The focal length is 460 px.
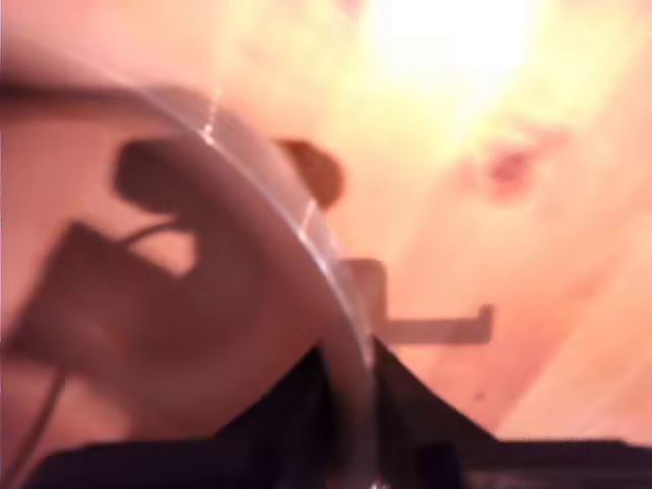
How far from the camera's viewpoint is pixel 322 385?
105 millimetres

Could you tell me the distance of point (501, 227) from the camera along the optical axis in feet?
0.413

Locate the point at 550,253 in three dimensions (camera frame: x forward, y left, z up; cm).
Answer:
(12.8, -6.1, -0.3)

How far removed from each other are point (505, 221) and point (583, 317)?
0.038 metres

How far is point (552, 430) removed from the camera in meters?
0.145

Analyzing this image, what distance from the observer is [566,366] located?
0.456ft

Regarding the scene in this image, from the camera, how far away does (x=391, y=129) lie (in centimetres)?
11.8

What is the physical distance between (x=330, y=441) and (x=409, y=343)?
36 mm

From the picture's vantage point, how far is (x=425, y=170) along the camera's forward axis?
121 mm

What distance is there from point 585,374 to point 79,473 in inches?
5.39

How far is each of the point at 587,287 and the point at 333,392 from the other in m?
0.077

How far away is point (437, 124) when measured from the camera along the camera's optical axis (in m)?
0.117

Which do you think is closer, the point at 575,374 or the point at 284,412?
the point at 284,412

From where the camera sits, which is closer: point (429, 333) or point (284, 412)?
point (284, 412)

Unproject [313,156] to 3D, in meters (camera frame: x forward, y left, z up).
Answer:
(0.121, 0.004, 0.023)

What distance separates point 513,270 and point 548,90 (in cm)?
4.8

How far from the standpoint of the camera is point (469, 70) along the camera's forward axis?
0.372ft

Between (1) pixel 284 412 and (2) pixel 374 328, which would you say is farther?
(2) pixel 374 328

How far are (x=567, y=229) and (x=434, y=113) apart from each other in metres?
0.049

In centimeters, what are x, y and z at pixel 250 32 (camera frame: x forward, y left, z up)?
(11.2, 1.9, 5.1)

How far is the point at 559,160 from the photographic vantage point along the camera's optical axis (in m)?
0.120
